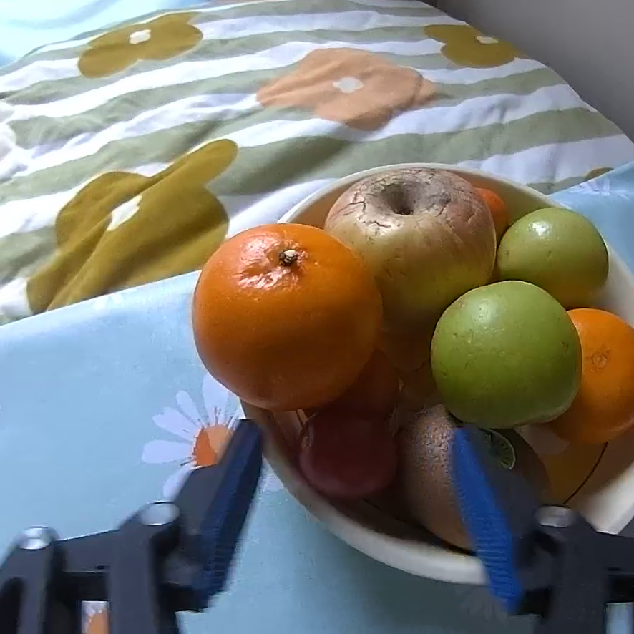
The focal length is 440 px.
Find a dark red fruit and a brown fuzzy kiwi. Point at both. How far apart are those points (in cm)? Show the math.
Dark red fruit: at (346, 457), depth ≈ 13.2 cm
Brown fuzzy kiwi: at (438, 475), depth ≈ 13.3 cm
Difference across the image ≈ 3.0 cm
Depth difference = 13.3 − 13.2 = 0.1 cm
Total distance = √(difference across the image² + depth difference²) = √(3.0² + 0.1²) = 3.0 cm
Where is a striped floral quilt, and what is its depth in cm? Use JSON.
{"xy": [91, 117], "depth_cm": 56.2}
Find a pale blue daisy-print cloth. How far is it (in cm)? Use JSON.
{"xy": [26, 454], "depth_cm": 15.2}
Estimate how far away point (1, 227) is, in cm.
43.9
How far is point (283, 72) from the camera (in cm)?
66.1
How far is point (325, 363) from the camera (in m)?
0.121
